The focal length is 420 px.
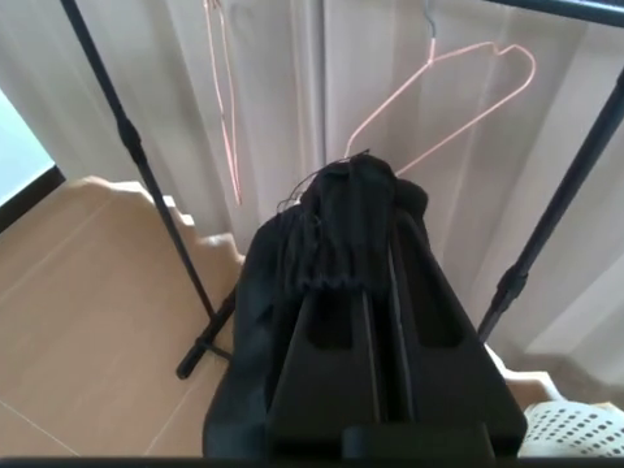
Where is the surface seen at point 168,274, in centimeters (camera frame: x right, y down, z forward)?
(-53.4, 15.3, 161.3)

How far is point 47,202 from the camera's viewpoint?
187.4 cm

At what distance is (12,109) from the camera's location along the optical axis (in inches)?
65.32

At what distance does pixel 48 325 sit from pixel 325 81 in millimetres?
1312

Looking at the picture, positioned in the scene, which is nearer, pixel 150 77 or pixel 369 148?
pixel 369 148

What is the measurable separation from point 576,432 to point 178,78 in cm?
134.7

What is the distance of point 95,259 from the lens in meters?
1.675

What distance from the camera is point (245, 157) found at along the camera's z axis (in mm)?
1149

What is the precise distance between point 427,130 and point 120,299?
49.64 inches

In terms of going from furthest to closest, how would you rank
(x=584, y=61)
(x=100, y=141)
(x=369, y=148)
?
(x=100, y=141), (x=369, y=148), (x=584, y=61)

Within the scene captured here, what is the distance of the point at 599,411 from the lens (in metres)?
0.945

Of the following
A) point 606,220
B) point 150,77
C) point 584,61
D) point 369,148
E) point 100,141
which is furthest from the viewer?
point 100,141

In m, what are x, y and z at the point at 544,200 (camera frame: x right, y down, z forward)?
(0.436, -0.062, 0.767)

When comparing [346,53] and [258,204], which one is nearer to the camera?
[346,53]

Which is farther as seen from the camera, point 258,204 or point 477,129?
point 258,204

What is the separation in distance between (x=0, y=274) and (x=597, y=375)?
2027 mm

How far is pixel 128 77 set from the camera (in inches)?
46.69

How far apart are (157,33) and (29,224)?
1.214m

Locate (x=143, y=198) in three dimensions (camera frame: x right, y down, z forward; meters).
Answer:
(-0.723, -0.154, 1.866)

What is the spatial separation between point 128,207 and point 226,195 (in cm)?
70.3

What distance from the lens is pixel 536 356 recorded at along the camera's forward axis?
117.8cm

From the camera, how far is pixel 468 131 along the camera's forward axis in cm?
76.0

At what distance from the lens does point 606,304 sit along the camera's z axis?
2.929 ft
